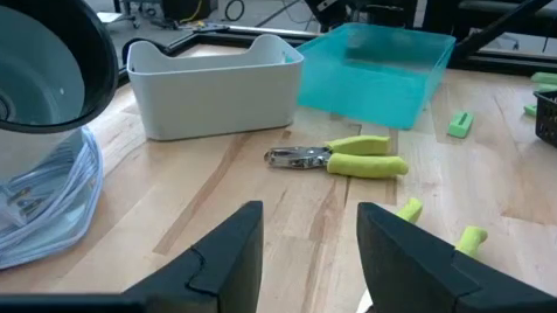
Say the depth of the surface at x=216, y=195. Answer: about 36.1 centimetres
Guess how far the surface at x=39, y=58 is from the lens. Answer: about 25.9 centimetres
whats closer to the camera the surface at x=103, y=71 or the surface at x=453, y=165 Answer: the surface at x=103, y=71
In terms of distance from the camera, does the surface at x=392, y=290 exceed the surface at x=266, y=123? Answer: no
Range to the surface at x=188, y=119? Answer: about 42.8 centimetres
